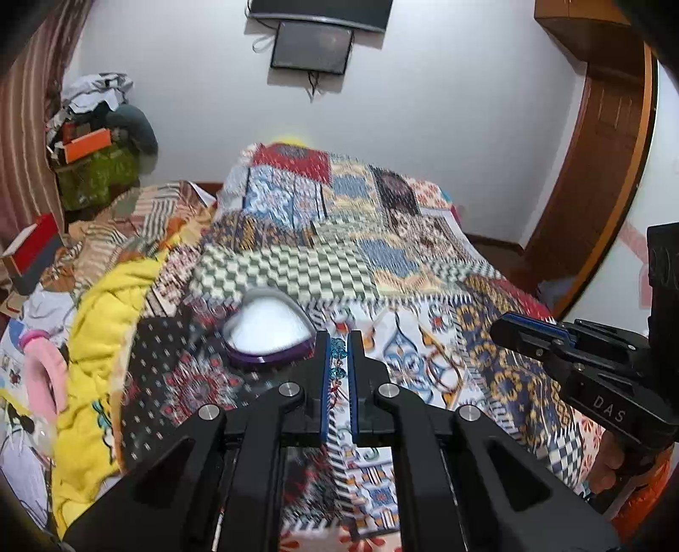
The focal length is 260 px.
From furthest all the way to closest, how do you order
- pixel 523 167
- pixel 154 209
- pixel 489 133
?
pixel 523 167, pixel 489 133, pixel 154 209

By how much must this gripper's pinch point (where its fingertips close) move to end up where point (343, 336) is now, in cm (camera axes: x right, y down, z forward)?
(0.4, 4.2, 18.2)

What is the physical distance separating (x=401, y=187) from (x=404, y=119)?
83.4 centimetres

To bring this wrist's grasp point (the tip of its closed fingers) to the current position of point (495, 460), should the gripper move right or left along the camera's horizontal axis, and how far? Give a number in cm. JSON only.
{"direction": "right", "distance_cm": 4.3}

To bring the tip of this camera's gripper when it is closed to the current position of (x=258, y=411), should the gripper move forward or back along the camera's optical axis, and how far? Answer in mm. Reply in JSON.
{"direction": "back", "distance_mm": 63}

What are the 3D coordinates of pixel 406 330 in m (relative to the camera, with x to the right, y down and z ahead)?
(0.085, 0.073, 0.320)

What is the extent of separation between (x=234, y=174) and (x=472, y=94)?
1534mm

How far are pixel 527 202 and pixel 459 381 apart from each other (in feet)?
7.300

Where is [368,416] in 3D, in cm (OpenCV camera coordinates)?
(0.9, 4.3, 7.0)

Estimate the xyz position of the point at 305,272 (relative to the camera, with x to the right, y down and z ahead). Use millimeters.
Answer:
(-49, -2, 365)

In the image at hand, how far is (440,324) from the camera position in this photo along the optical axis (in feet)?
1.123

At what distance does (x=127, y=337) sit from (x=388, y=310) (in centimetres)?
35.7

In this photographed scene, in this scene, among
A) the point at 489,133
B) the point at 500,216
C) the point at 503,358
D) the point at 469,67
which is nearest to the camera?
the point at 503,358

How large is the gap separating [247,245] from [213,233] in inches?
4.31

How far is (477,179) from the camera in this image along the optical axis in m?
1.623

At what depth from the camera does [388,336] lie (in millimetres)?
312

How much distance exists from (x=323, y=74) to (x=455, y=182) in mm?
1132

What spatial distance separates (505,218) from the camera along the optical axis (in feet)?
6.156

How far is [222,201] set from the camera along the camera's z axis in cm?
59.2

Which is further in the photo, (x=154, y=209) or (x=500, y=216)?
(x=500, y=216)

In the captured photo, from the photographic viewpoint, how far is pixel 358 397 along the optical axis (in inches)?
3.02

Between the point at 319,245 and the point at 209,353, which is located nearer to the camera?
the point at 209,353

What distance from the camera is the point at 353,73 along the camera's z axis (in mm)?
1123

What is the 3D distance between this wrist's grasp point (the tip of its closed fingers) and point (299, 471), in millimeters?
141

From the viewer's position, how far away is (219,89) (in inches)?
42.10

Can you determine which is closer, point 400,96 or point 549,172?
point 400,96

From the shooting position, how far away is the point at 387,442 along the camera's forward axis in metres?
0.066
